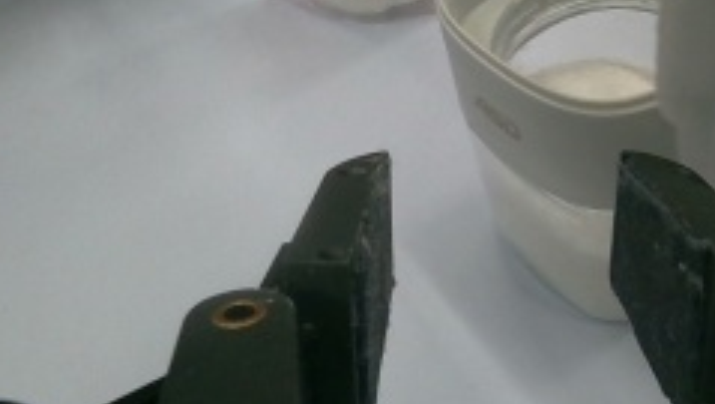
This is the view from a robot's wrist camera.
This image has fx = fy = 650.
Query: Distance of the surface at (213,354) from the lens? Measure in centimetres. No need to be exact. Just the number.
Result: 7
Query: Need to know if the surface at (450,219) is further from the camera than the surface at (219,369).
Result: yes
Query: i need the depth for the surface at (713,339)
Measure in centimetres. No need to be exact. Just the number.
Result: 7
Query: Please report the distance between the lens and the surface at (531,139). Measure in centimetres. No need to be exact. Just the number.
Result: 15
Query: I want to know how far the surface at (405,115) is from the camera. Measure in centimetres. No need to be exact. Just the number.
Result: 28
Query: What's the as-the-crow-flies distance from the surface at (405,115) to the surface at (560,187)? Measure in centimetres. No need to be exact. Just the number.
Result: 13
Query: What is the distance between the surface at (713,339) and the surface at (450,219), measured point to point? Measure in centimetres. No need to be exact. Just the number.
Result: 17
